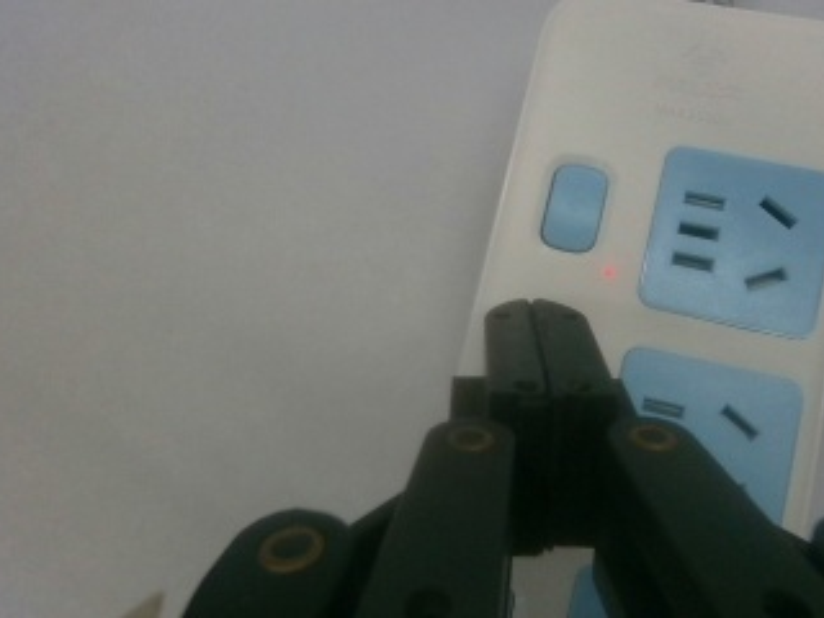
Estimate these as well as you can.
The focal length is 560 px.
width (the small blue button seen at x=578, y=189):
1.1 centimetres
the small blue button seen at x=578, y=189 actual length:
1.9 centimetres
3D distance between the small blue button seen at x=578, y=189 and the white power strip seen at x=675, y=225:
2.1 centimetres
